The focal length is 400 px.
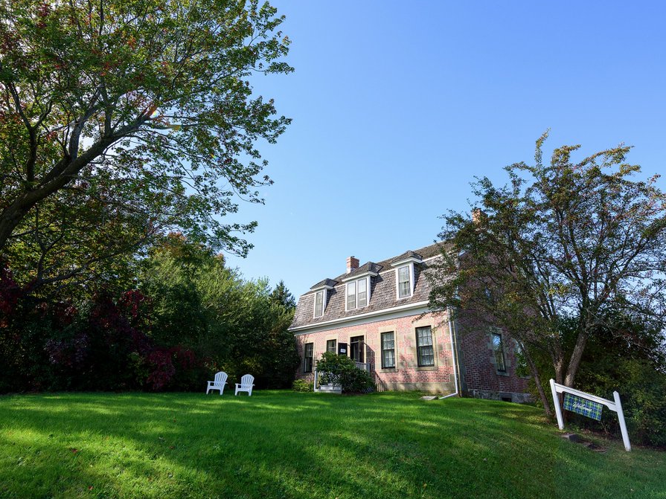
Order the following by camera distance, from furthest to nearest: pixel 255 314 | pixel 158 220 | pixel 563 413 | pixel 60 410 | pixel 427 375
pixel 255 314 > pixel 427 375 > pixel 158 220 > pixel 563 413 > pixel 60 410

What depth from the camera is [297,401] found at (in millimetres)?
12088

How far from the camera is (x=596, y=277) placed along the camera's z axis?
994 centimetres

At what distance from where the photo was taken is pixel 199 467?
4.84 metres

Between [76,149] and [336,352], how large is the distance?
15145 mm

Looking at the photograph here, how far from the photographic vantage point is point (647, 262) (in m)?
9.60

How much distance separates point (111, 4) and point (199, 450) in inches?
461

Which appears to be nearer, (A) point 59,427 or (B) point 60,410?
(A) point 59,427

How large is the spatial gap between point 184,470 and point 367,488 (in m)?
2.24

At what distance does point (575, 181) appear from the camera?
10.1 m

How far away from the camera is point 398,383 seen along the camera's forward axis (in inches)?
718

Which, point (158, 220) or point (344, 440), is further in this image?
point (158, 220)

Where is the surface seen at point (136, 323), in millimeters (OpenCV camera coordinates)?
(-7485, 2804, 14854)

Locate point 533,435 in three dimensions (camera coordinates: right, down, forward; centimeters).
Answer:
(411, 382, 859)

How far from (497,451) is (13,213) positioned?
13.9 m

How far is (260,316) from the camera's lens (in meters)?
23.3

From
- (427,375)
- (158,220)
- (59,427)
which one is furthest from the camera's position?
(427,375)

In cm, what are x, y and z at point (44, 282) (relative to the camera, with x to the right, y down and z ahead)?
(-950, 109, 1264)

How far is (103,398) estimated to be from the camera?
960 centimetres

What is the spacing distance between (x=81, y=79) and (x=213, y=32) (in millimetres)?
3935

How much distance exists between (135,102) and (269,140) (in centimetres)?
403

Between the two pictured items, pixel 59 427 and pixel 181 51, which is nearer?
pixel 59 427

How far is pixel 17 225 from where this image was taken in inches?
508
